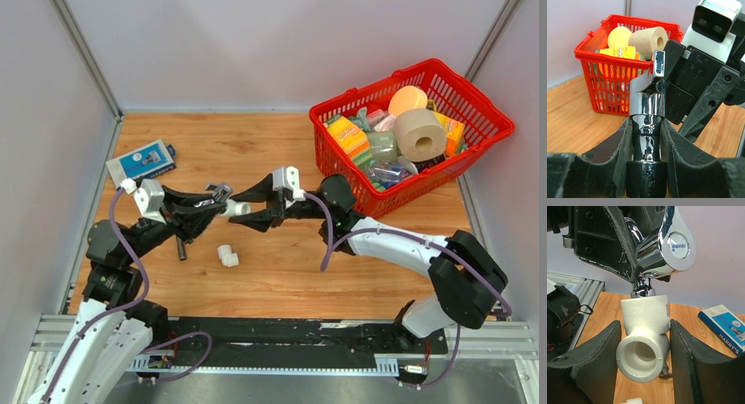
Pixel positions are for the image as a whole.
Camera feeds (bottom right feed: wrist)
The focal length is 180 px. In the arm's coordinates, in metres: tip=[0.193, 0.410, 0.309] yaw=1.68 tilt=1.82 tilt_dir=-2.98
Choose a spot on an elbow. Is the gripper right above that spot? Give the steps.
Elbow: at (644, 330)
Going straight down, the gripper lands at: (638, 325)
Offset right in the picture ≈ 0.003 m
Offset up in the picture ≈ -0.021 m
Picture right, in the arm's axes = (cos(yaw), sin(yaw)) = (cos(1.68), sin(1.68)) = (-0.109, 0.994)
Picture up, in the arm's axes = (-sin(yaw), cos(yaw)) = (-0.994, -0.109)
Move = offset right × picture right + offset up × picture up = 0.003 × (-0.109, 0.994) + (-0.021) × (-0.994, -0.109) = (0.021, 0.005) m
New position = tip + move = (0.193, 0.410) + (0.021, 0.005) = (0.214, 0.415) m
Distance to move = √(0.021² + 0.005²) = 0.022 m
Lined up (within 0.02 m)? 0.022 ≥ 0.02, so no
